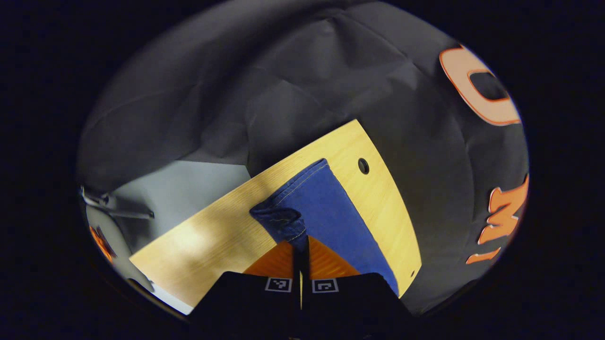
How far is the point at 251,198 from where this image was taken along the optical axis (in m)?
0.235

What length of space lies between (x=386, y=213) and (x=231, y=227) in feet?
1.607

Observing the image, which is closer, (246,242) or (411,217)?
(246,242)

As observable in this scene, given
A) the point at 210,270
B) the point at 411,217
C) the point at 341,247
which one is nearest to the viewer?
the point at 210,270

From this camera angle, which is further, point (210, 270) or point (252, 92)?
point (252, 92)

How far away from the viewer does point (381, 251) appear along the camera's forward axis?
382mm

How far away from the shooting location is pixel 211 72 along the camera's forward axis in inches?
11.28

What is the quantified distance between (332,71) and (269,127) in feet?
1.316

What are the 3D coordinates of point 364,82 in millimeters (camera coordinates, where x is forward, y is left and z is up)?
(393, -209, 346)

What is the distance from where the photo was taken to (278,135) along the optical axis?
0.689 m

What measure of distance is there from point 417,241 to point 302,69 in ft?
3.609

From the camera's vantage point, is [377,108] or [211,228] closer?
[211,228]

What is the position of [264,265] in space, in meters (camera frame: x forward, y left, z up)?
(0.083, 0.026, -0.072)

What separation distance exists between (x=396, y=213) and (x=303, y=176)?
46.9cm

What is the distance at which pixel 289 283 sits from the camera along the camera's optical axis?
60 millimetres

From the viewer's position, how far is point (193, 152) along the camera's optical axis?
0.748 m

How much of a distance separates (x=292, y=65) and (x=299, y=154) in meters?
0.381

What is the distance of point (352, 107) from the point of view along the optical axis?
0.496m

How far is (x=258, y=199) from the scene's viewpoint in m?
0.241

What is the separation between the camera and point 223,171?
0.910 meters

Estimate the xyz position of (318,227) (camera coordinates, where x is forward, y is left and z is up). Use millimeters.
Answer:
(282, -32, -122)

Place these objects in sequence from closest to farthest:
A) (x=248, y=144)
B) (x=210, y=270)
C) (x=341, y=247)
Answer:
(x=210, y=270), (x=341, y=247), (x=248, y=144)

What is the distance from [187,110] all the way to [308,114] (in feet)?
1.565
